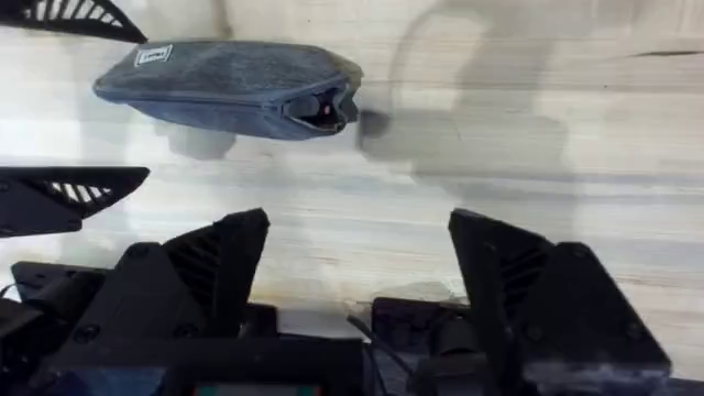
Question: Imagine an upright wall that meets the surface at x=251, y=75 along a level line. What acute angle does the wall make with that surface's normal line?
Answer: 43 deg.

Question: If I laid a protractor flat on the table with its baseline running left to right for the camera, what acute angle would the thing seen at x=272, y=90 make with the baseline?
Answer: 5 deg.

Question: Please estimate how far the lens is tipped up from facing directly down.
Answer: 23 deg.

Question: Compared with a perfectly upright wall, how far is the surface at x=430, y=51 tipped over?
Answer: 90 deg.

